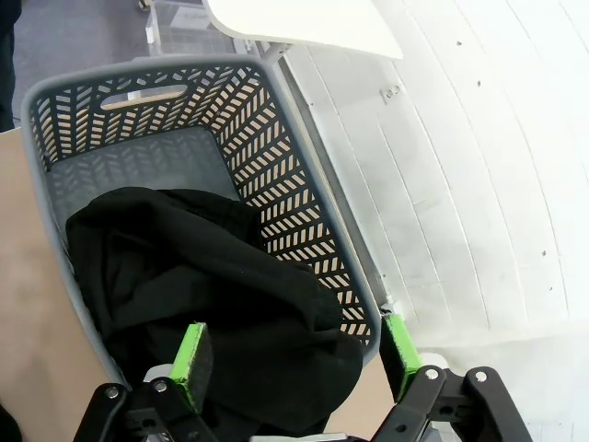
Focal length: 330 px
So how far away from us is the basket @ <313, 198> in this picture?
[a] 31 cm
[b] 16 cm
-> a
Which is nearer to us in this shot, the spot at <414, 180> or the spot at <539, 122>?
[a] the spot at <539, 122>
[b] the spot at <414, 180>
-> a
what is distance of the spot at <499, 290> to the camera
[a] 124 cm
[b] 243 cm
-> a
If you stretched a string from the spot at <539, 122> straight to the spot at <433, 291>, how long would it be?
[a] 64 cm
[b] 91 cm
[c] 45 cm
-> b
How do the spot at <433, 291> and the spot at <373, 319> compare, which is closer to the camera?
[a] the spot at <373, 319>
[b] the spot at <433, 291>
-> a
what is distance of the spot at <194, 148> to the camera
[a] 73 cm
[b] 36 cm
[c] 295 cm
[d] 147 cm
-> b
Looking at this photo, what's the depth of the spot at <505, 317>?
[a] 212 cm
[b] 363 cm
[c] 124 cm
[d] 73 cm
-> c
